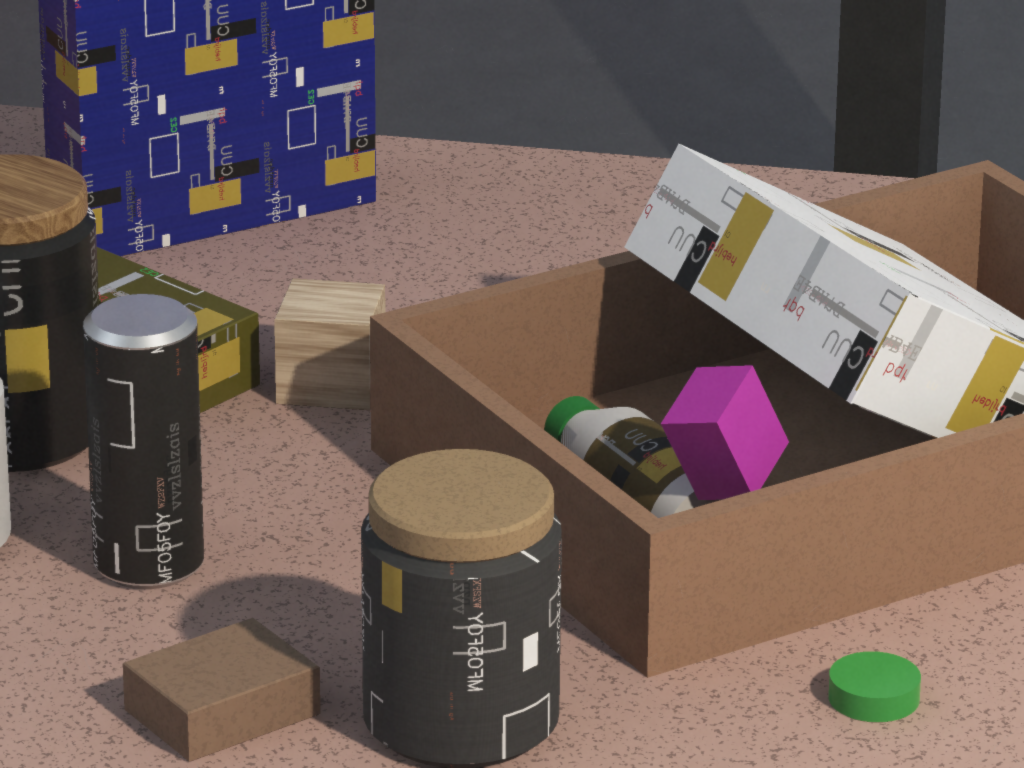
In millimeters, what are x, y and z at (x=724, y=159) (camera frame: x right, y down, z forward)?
(208, -220, 4269)

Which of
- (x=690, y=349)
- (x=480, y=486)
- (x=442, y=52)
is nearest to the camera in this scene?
(x=480, y=486)

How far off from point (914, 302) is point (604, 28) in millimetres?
2552

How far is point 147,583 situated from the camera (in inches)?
81.31

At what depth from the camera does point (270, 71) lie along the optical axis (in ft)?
7.866

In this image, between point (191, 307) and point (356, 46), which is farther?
point (356, 46)

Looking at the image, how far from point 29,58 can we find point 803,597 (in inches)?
101.27

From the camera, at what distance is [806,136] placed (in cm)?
432.0

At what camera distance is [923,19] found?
3.727 m

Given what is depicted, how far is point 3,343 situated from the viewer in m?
2.137

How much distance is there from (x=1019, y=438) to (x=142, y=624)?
423 mm

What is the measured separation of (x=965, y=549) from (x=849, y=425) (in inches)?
6.36

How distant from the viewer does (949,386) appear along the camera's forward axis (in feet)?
6.802

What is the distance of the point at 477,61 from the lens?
448.7cm

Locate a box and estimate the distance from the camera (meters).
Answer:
[835,298], 2.073 meters

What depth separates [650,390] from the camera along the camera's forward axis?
2253 millimetres

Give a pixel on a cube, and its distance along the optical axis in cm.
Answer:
(325, 343), 222.3 cm

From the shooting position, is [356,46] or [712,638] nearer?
[712,638]

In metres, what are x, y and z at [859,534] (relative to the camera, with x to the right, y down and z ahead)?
(0.162, 0.070, 2.035)
